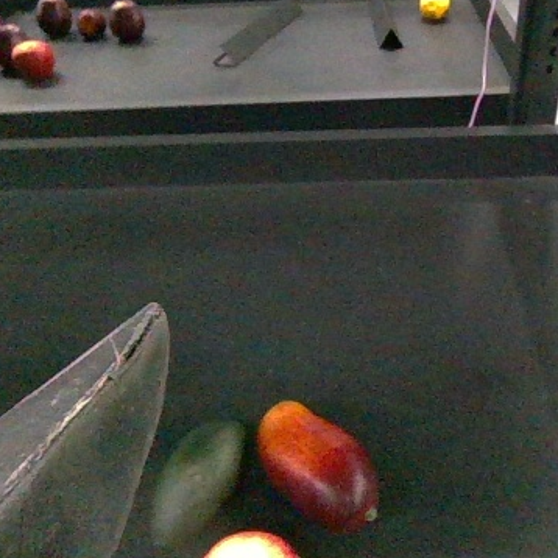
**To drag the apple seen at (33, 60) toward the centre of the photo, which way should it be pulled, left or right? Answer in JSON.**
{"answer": "right"}

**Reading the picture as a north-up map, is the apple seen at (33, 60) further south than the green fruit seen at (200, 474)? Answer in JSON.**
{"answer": "no"}

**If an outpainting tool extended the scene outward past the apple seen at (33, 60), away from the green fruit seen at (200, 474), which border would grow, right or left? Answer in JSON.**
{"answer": "left"}

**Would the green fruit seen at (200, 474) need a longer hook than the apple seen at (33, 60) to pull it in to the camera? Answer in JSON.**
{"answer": "no"}

